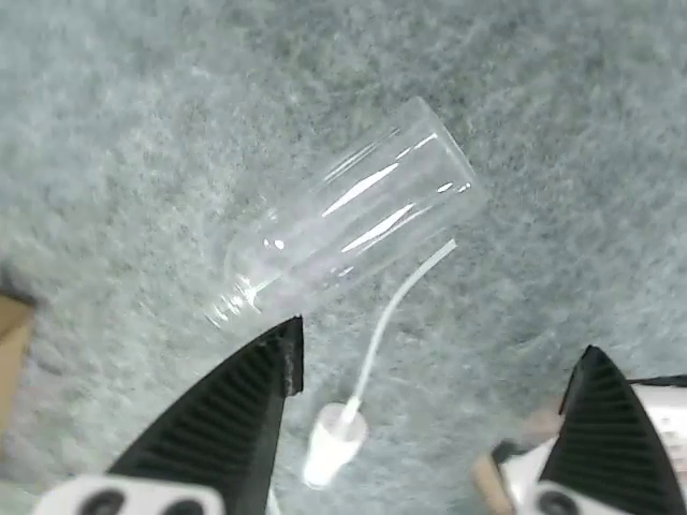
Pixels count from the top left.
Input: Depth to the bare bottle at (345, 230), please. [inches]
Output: about 8.1 inches
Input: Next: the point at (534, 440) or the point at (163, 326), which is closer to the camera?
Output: the point at (163, 326)
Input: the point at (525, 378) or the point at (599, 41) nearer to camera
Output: the point at (599, 41)
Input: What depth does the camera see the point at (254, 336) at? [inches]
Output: about 8.8 inches
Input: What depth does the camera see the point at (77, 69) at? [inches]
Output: about 6.9 inches
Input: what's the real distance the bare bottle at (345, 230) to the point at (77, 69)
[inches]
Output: about 4.5 inches
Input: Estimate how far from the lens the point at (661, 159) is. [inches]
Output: about 7.8 inches
